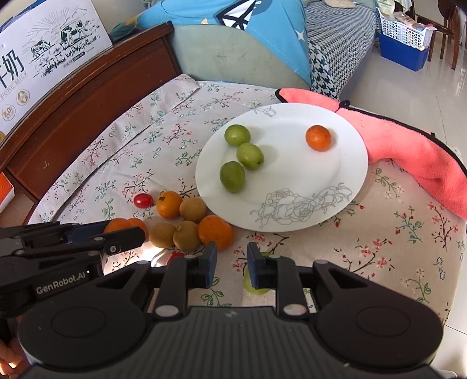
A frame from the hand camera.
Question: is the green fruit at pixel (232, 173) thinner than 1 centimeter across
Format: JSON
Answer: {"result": false}

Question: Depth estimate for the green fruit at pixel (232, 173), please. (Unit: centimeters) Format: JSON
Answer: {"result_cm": 22.8}

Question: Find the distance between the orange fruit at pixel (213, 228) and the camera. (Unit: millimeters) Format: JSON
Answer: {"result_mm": 192}

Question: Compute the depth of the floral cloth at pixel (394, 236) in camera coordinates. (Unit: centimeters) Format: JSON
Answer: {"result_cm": 16.8}

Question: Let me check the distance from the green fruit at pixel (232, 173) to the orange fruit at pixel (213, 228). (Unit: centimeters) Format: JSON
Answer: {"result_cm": 6.6}

